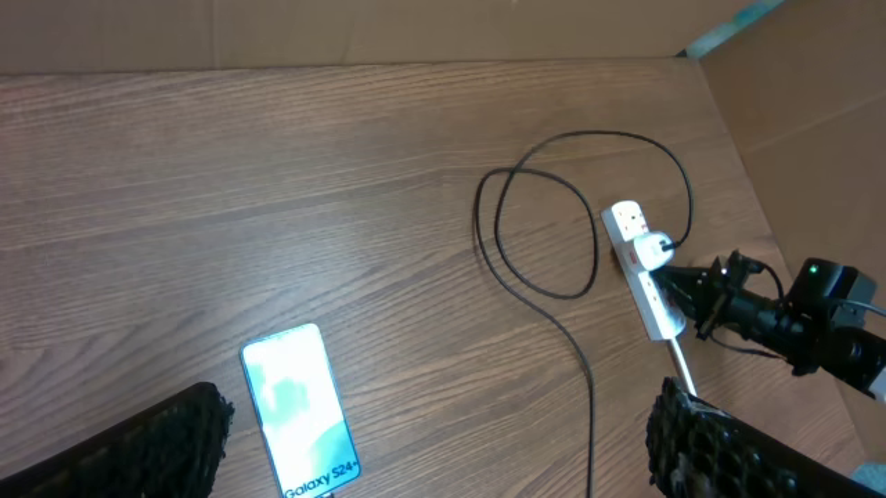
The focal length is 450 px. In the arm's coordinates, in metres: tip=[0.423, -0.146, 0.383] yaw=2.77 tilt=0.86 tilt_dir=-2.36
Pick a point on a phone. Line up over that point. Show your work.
Phone: pixel (309, 441)
Going straight down, the gripper lands at: (270, 393)
Gap right in the picture: about 0.041 m
Gap up in the picture: about -0.044 m
Picture right, in the arm's axes = (cos(yaw), sin(yaw)) = (cos(2.77), sin(2.77)) = (-0.932, 0.363)
Picture up, in the arm's axes = (-sin(yaw), cos(yaw)) = (-0.363, -0.932)
Move = gap right * picture right + gap up * picture up = 0.041 * (-0.932, 0.363) + (-0.044) * (-0.363, -0.932) = (-0.022, 0.056) m
Goal = tip + move = (0.423, -0.146) + (-0.022, 0.056) = (0.401, -0.090) m
Distance to move = sqrt((-0.022)^2 + 0.056^2) = 0.060 m
Lined up before moving (within 0.02 m)? 0.060 >= 0.02, so no
